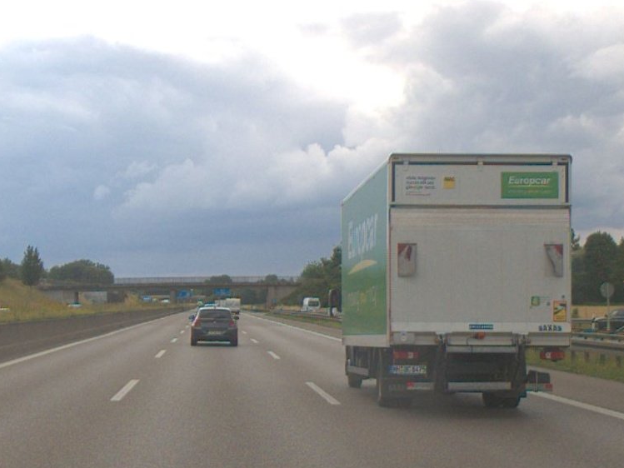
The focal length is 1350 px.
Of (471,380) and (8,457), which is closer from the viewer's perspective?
(8,457)

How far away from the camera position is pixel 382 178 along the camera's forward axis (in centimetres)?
1949

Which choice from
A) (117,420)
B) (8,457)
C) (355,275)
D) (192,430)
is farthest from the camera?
(355,275)

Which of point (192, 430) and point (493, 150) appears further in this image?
point (493, 150)

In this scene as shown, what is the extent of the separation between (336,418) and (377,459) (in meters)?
4.86

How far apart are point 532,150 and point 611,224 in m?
1.36

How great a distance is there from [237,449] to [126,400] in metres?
7.17

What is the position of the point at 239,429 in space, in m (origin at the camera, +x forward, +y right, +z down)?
(16.36, -0.89, 2.28)

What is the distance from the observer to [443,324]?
683 inches

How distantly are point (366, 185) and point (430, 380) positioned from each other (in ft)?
11.4

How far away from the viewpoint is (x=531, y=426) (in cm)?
1705

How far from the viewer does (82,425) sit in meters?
16.6

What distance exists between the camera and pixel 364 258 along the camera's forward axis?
2124 cm

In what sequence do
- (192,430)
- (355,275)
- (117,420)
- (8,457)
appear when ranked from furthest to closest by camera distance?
(355,275) > (117,420) > (192,430) > (8,457)

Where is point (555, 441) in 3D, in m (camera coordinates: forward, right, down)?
(15.28, 2.74, 2.24)

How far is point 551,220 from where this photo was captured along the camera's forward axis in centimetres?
1764

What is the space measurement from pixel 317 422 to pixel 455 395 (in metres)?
1.87

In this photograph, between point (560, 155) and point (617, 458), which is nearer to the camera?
point (617, 458)

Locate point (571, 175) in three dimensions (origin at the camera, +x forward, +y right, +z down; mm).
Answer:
(17747, 3366, -720)

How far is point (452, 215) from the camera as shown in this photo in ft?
57.4

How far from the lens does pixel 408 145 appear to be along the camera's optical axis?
1753cm

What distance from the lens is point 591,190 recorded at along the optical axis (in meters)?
17.8

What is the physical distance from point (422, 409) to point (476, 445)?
4596mm
